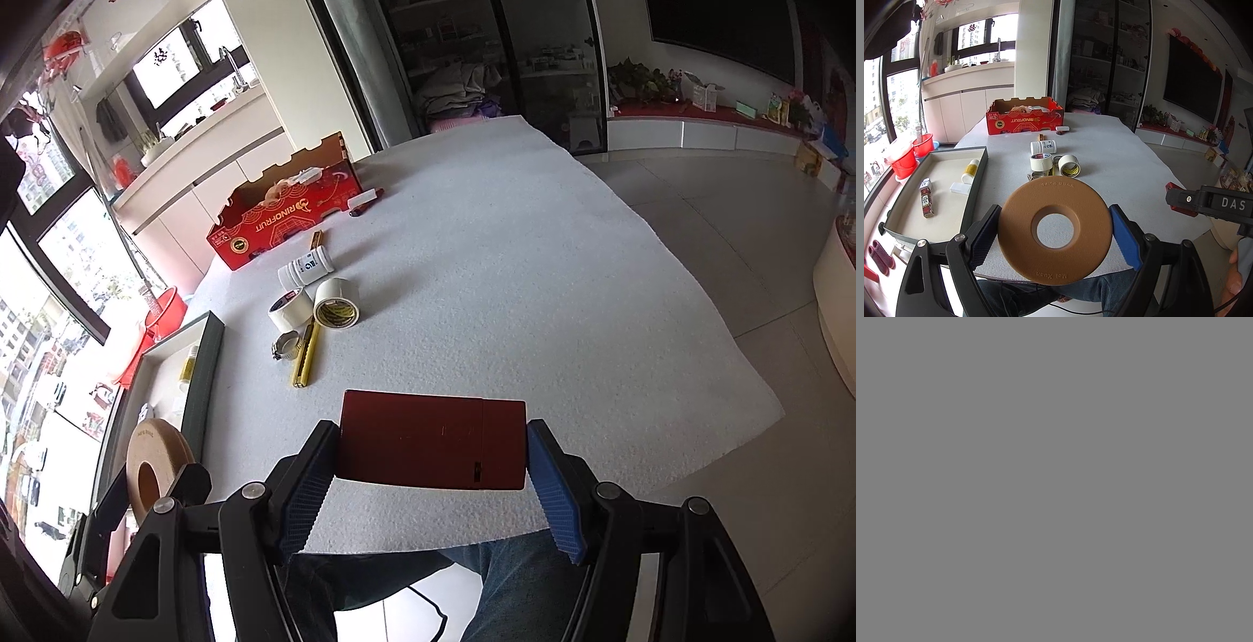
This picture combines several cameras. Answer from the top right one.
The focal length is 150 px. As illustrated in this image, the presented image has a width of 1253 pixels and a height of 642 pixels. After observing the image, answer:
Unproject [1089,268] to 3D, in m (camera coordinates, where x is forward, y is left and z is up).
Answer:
(0.077, -0.022, -0.064)

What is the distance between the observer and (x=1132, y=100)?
148.2cm

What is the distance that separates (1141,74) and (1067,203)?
1.838m

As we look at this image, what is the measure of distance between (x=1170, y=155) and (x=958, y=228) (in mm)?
2404

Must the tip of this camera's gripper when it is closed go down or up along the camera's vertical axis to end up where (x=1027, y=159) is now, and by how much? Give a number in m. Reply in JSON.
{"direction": "up", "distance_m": 0.055}

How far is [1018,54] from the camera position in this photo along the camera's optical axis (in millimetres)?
868

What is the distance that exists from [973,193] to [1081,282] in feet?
1.222

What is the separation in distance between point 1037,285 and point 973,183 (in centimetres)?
39.2

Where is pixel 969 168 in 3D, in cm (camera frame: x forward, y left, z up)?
(28.8, 18.5, -0.5)

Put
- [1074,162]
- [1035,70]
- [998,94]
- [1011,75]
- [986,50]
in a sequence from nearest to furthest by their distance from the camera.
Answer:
[1074,162] < [1035,70] < [1011,75] < [998,94] < [986,50]

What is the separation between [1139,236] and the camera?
68 millimetres

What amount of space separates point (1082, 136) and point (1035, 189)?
0.473 metres

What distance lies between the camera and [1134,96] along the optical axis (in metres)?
1.436

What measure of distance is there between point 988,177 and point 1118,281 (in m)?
0.402

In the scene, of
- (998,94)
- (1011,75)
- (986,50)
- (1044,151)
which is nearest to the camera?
(1044,151)

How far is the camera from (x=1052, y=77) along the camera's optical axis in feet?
3.346

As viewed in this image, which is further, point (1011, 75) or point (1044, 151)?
point (1011, 75)

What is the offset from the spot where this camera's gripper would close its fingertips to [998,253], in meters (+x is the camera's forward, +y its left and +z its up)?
(0.060, 0.087, -0.098)

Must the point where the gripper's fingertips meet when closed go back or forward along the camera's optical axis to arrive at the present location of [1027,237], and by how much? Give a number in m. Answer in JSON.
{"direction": "back", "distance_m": 0.041}

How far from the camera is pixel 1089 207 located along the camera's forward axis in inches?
3.97

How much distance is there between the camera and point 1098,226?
0.304ft

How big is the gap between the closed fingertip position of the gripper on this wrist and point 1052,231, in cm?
12.8

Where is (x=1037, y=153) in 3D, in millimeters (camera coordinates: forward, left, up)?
(402, 48, 37)

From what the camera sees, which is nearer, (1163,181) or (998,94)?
(1163,181)

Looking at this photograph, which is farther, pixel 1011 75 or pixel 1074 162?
pixel 1011 75

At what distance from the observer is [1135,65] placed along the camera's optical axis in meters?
1.201

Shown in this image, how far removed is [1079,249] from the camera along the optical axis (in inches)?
3.34
